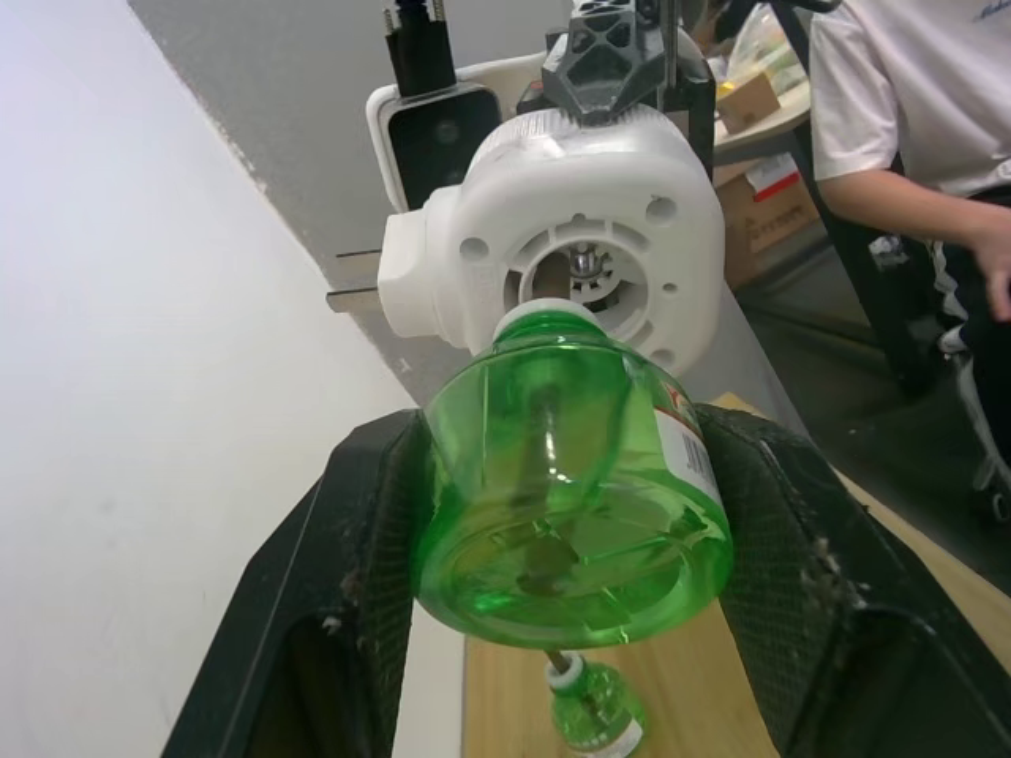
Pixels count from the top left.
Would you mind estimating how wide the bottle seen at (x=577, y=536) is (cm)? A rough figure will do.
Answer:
4 centimetres.
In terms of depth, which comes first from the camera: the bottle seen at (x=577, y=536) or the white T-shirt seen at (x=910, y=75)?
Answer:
The bottle.
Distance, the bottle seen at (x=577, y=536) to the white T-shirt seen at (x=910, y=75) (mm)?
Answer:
1013 millimetres.
